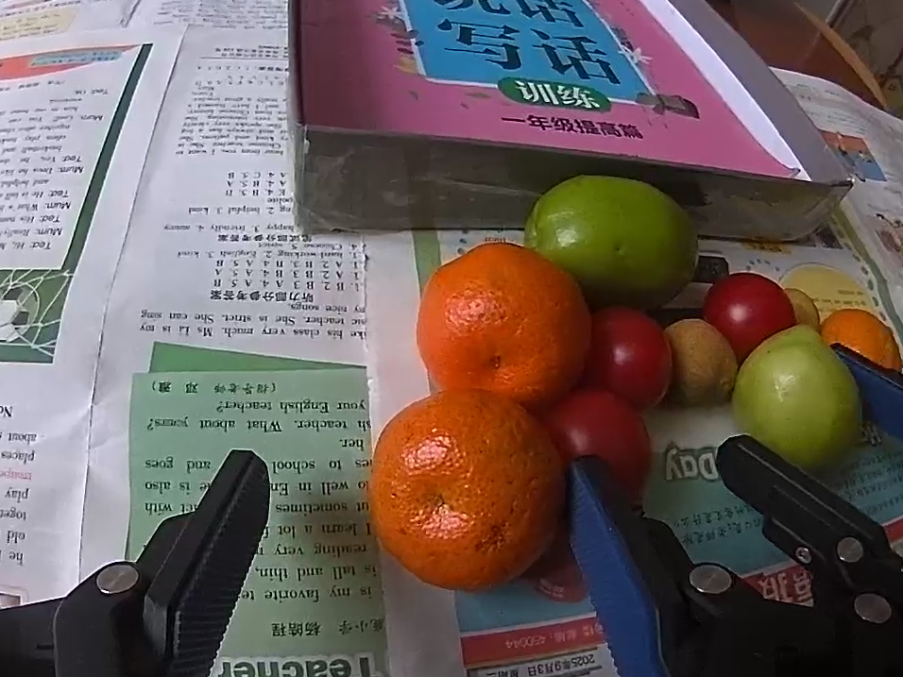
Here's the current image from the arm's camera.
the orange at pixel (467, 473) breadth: 4 centimeters.
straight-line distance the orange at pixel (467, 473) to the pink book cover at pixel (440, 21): 22 centimeters.
